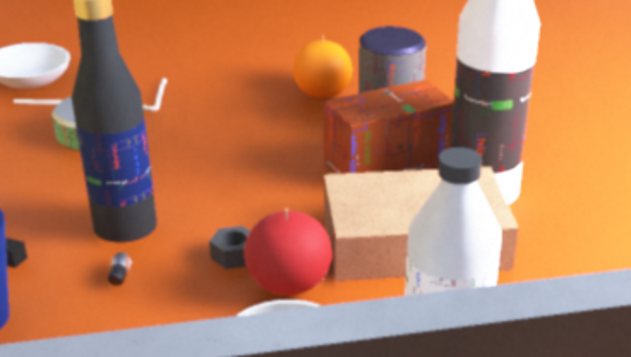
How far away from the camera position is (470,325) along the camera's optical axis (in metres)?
0.322

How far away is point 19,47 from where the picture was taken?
129.2cm

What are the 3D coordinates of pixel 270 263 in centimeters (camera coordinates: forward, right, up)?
(84.7, -3.8, -7.2)

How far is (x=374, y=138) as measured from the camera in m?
1.018

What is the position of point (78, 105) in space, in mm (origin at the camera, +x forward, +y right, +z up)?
(899, -205, 62)

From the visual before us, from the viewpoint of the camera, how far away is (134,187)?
0.938m

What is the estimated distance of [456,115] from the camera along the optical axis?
985 millimetres

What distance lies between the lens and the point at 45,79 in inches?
48.36

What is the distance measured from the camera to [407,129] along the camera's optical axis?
1032mm

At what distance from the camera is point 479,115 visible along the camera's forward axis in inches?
37.86

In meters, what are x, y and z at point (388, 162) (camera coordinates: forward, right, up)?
(1.041, 0.077, 0.017)

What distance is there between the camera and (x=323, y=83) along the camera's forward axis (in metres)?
1.192
